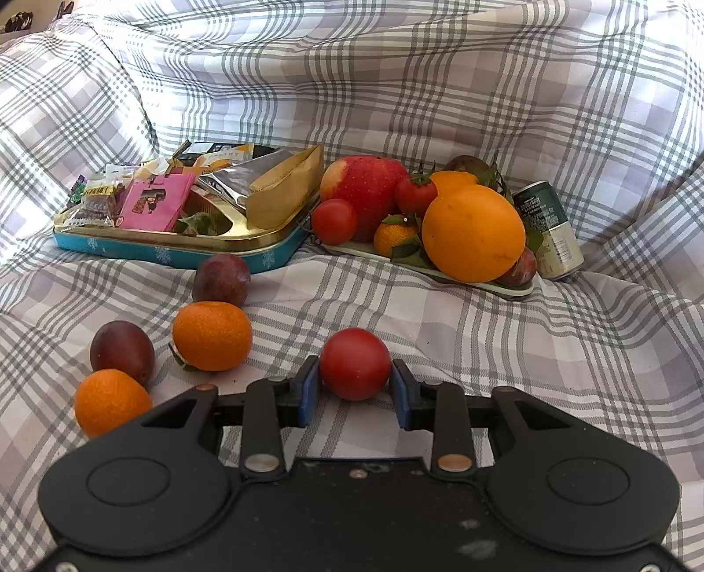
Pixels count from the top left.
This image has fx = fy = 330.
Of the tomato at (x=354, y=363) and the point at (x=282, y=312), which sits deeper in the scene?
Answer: the point at (x=282, y=312)
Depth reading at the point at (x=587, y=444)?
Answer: 53 mm
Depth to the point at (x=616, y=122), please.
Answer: 210 mm
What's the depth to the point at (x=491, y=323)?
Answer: 202 mm
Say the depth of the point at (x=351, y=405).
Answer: 144 mm
